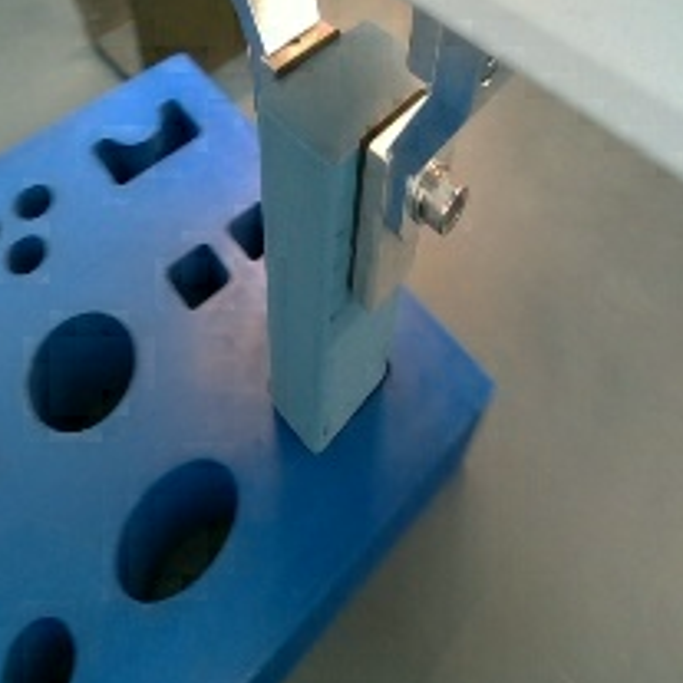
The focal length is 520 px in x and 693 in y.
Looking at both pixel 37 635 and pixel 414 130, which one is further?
pixel 37 635

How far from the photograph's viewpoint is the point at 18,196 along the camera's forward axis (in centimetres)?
23.7

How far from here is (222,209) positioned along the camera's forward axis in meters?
0.242

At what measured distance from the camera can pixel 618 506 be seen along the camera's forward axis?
0.805 feet

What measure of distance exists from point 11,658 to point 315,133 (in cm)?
15.0

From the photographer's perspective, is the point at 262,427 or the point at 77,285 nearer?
the point at 262,427

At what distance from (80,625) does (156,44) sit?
0.902 ft

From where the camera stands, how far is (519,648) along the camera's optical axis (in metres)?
0.214

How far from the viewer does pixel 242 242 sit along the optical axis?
0.250 m

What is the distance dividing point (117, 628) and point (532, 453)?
190 millimetres

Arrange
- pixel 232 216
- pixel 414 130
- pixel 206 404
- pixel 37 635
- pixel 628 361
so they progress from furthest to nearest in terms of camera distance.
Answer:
pixel 628 361, pixel 232 216, pixel 206 404, pixel 37 635, pixel 414 130

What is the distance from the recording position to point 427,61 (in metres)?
0.106

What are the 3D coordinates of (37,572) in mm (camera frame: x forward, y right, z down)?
(162, -100, 57)

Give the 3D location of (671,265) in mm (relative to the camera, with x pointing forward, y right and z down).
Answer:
(317, 194, -34)

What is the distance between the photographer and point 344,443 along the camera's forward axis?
7.61 inches

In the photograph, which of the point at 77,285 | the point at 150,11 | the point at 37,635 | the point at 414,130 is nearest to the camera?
the point at 414,130

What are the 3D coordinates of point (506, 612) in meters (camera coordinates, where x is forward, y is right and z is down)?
(0.220, 0.068, 0.085)

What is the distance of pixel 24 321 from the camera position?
0.206 metres

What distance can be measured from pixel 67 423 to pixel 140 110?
0.430 ft

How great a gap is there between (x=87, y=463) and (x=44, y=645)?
0.046 meters

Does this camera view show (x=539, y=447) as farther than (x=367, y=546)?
Yes

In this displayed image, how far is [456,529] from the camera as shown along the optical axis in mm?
234

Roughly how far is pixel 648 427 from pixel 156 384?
0.235 m
